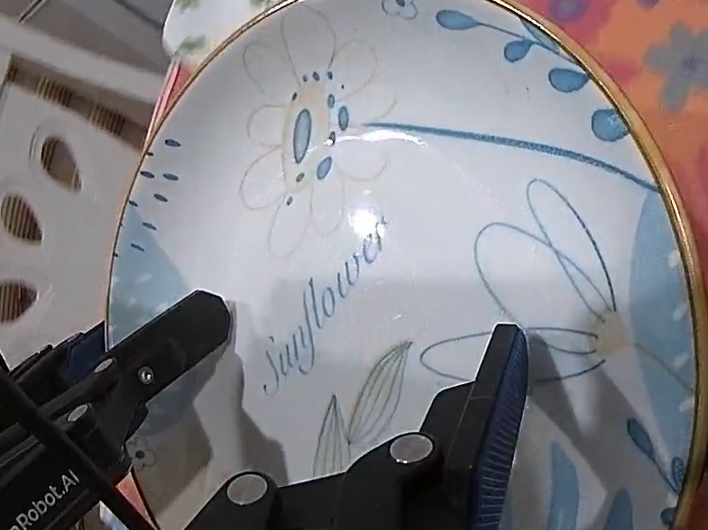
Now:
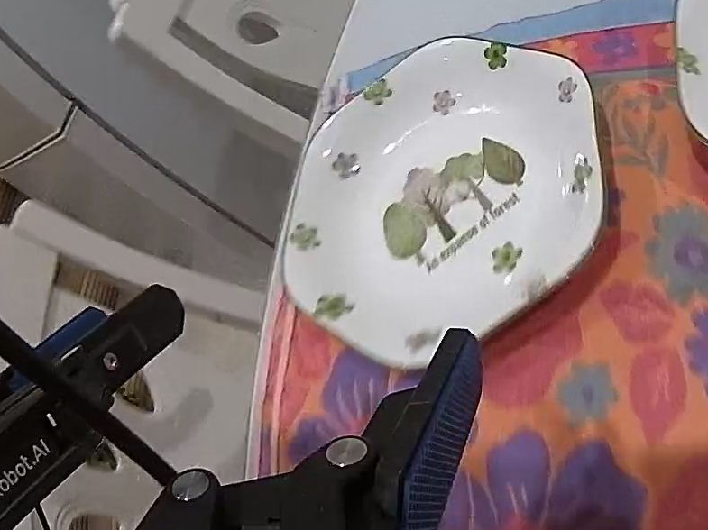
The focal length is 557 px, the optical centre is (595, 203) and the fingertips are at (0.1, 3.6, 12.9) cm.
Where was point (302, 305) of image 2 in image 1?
[172, 50]
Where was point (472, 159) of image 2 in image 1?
out of view
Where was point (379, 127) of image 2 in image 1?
out of view
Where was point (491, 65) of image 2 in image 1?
out of view
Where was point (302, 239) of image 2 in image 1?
[185, 1]
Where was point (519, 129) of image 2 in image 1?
out of view
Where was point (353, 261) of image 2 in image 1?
[219, 12]
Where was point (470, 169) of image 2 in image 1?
out of view
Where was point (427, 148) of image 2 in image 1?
out of view
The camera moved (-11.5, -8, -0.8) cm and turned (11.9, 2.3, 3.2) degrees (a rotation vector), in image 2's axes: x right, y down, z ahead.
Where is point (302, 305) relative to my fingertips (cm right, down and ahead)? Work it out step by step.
In image 1: (172, 50)
Lens distortion: too large to triangulate
Depth ≈ 25.8 cm
Right of the camera ≈ -15.3 cm
Down from the camera ≈ 5.3 cm
From the fingertips = (right, down, depth) - fingertips = (-15.3, 5.3, 25.8) - (0.1, 3.6, 12.9) = (-15.4, 1.7, 12.9) cm
Would the fingertips close on that exact spot? no
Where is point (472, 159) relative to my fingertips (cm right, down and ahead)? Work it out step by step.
In image 1: out of view, so can't triangulate
Depth ≈ 31.2 cm
Right of the camera = (x - centre x) · depth / focal length = (472 - 595) · 31.2 / 557 = -6.9 cm
Down from the camera = (y - centre y) · depth / focal length = (159 - 203) · 31.2 / 557 = -2.5 cm
From the fingertips = (right, down, depth) - fingertips = (-6.9, -2.5, 31.2) - (0.1, 3.6, 12.9) = (-7.0, -6.1, 18.3) cm
Would the fingertips close on that exact spot? no
